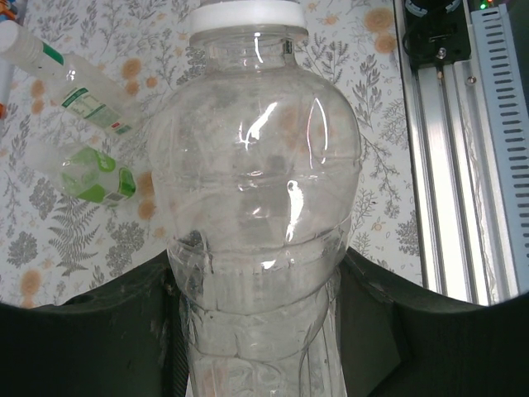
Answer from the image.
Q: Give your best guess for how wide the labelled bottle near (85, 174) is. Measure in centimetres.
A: 6.5 cm
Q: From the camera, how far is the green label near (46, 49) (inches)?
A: 14.5 in
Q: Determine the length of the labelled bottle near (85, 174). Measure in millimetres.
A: 144 mm
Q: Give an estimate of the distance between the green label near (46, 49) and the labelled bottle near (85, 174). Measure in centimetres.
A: 14.7 cm
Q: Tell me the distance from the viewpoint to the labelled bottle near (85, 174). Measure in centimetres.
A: 39.2 cm
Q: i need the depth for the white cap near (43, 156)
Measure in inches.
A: 13.9 in
